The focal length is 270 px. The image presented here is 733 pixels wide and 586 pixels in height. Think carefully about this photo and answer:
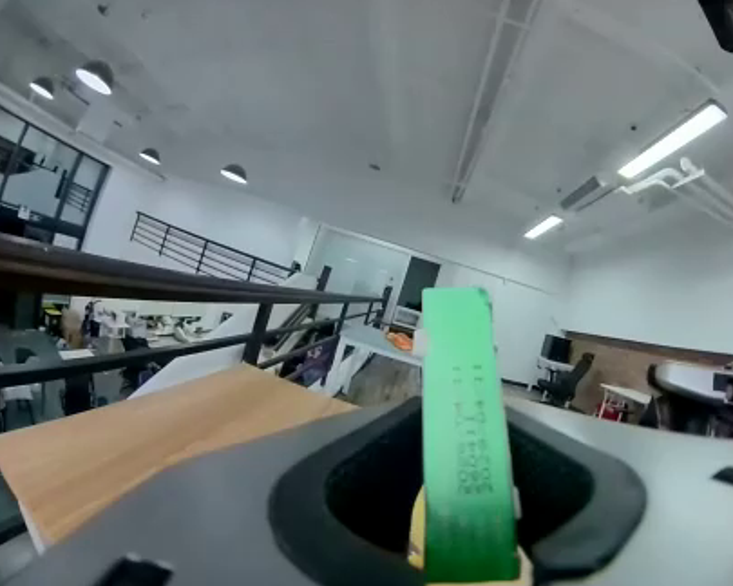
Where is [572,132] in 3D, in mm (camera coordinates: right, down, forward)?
(2190, -1791, 2125)

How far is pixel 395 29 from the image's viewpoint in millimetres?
1949

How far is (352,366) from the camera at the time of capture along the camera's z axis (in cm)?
291.1

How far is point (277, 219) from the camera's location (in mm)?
6263

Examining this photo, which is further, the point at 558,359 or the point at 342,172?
the point at 342,172

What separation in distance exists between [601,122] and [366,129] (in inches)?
131.57

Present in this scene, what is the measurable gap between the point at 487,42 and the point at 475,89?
64.6 cm

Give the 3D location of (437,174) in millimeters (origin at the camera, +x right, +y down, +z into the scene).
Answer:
(1243, -2219, 4661)

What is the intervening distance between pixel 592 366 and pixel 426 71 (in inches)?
196.51

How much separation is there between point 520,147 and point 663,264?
8.527ft

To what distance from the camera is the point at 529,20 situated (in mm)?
1187

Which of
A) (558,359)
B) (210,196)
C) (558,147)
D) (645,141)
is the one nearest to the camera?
(645,141)

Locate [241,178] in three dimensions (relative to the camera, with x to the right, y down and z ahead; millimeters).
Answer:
(-2398, -2056, 4852)

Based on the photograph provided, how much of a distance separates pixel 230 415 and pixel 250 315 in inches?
135.60

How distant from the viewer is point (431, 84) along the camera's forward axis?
249.2 cm

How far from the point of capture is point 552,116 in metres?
2.08

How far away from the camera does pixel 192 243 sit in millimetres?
6415

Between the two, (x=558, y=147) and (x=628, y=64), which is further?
(x=558, y=147)

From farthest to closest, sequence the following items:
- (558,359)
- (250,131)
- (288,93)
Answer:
(250,131) > (558,359) > (288,93)

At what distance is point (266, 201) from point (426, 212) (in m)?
3.68

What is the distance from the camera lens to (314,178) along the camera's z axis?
591.7cm

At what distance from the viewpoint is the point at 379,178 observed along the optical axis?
5.63 meters

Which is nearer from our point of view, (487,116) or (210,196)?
(487,116)
